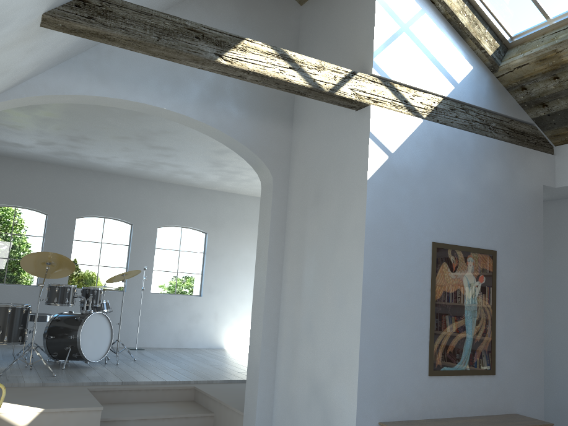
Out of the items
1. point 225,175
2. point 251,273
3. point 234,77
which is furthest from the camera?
point 251,273

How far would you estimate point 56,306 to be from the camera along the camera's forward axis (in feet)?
29.5

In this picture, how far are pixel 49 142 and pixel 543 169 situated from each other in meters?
6.30

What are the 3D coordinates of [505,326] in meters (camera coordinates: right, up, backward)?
(1.91, -0.98, -4.72)

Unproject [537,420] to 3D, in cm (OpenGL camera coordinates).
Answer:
(205, -168, -443)

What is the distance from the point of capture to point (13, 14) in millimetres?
2958

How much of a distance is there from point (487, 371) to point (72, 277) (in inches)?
277

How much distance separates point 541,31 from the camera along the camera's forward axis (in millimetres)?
4607

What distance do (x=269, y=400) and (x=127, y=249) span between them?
5.49 m

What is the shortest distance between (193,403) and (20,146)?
459 cm

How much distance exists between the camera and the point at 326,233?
4585 mm

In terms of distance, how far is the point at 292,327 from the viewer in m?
4.89

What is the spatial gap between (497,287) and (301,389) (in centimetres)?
189

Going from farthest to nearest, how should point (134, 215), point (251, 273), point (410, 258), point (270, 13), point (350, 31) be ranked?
point (251, 273) > point (134, 215) > point (270, 13) > point (350, 31) > point (410, 258)

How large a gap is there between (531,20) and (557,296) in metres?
2.79

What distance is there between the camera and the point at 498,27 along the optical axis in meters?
4.82

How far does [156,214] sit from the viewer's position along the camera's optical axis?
9.90 metres

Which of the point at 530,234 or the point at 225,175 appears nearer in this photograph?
the point at 530,234

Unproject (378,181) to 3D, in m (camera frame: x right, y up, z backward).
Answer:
(0.73, 0.24, -4.22)

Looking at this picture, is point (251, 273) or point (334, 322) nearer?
point (334, 322)

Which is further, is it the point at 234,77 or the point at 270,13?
the point at 270,13

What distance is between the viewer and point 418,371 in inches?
166

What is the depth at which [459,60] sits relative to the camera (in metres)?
4.77
